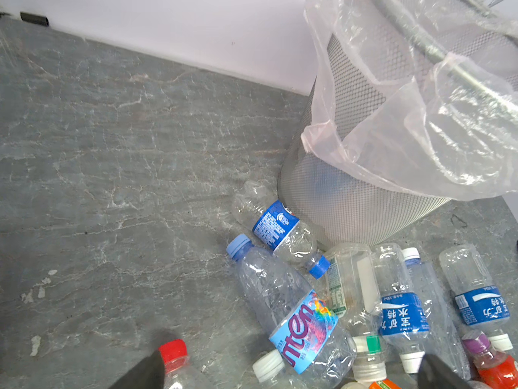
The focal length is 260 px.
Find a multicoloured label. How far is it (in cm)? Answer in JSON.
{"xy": [298, 338], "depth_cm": 28.4}
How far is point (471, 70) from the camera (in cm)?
17.0
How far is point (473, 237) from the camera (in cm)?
57.0
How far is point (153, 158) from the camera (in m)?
0.387
